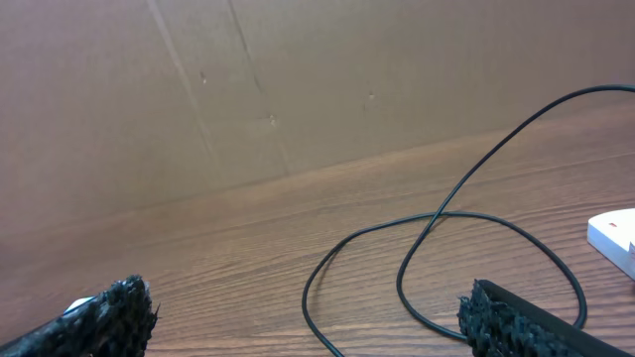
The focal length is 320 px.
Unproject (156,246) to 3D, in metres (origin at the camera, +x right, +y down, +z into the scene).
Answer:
(-0.274, 0.120, 0.555)

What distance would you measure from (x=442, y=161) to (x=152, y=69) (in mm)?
546

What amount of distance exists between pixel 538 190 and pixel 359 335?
0.923ft

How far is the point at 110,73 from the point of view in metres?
0.613

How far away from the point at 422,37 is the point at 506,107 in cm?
19.2

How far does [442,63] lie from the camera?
0.536 meters

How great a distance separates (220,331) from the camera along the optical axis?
13.34 inches

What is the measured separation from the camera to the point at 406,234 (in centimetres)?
39.1

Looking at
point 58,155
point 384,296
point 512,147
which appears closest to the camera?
point 384,296

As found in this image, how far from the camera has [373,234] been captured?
1.344ft

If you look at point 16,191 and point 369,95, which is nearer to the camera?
point 369,95

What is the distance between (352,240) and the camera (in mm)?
412

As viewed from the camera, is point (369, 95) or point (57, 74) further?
point (57, 74)

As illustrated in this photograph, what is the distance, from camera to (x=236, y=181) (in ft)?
2.224

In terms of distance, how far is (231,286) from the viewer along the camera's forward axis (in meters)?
0.402

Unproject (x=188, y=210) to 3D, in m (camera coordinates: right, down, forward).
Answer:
(-0.256, 0.068, 0.651)

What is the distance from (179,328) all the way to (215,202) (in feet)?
1.016
